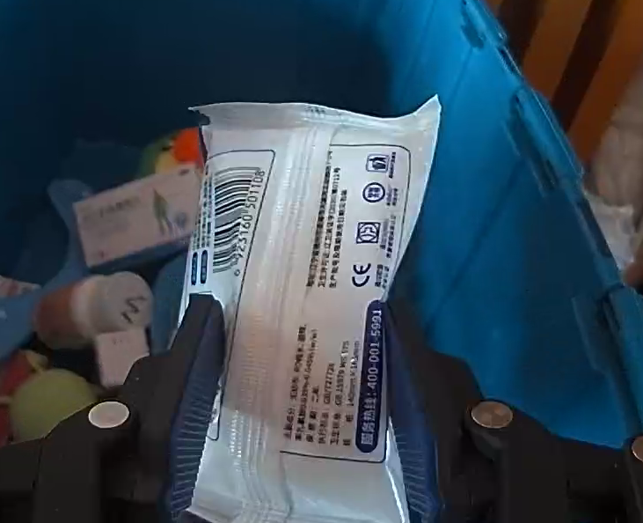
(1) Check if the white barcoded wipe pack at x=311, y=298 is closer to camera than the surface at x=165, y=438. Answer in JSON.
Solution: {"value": false}
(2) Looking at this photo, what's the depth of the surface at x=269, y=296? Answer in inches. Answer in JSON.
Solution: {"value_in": 4.7}
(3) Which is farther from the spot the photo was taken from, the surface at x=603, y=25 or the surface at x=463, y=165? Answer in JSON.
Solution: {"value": "surface at x=603, y=25"}
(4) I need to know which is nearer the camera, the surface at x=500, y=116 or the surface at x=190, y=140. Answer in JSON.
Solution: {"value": "surface at x=500, y=116"}
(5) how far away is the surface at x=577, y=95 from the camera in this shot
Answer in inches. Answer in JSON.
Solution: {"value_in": 31.2}
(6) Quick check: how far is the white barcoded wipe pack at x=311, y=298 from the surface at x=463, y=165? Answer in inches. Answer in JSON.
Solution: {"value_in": 7.5}
